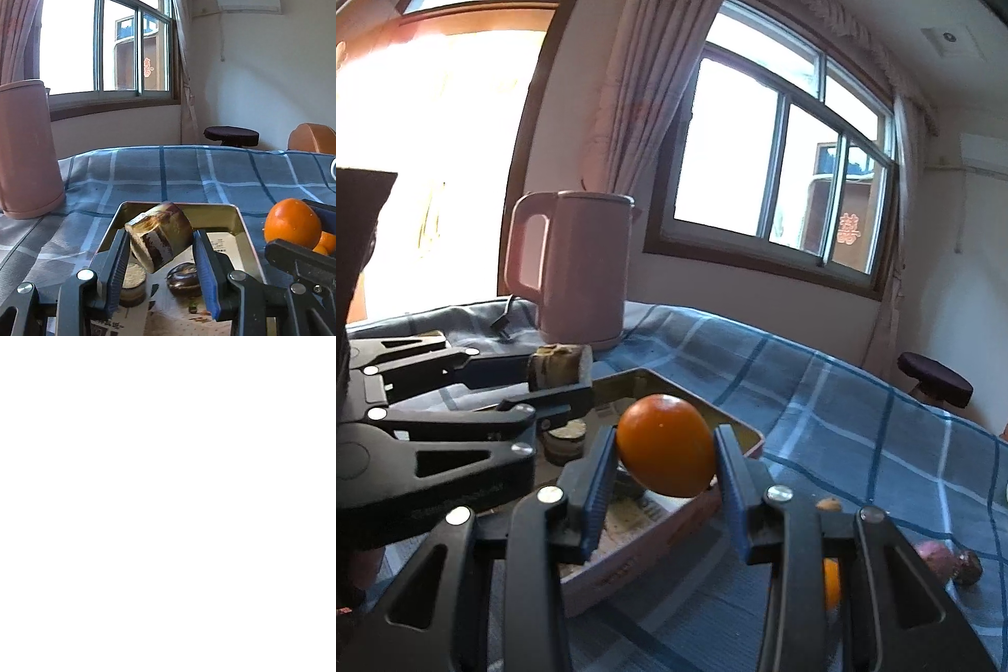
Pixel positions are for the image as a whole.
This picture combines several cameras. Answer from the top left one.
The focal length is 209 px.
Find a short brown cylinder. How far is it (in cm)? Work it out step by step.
Position in the image: (161, 239)
Endpoints: (144, 212), (175, 257)
Size in the image = sqrt((175 - 144)**2 + (257 - 212)**2) = 55 px
Real size ~ 3.0 cm
Depth = focal length * real size / size in the image = 209 * 3.0 / 55 = 11.4 cm
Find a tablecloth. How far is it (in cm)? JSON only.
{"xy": [191, 171], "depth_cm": 42.4}
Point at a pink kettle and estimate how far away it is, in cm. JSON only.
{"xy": [18, 151], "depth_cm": 27.6}
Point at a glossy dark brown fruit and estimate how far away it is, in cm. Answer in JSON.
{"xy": [184, 280], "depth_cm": 17.0}
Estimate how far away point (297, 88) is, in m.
1.881
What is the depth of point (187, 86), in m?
2.318
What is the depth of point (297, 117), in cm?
201.1
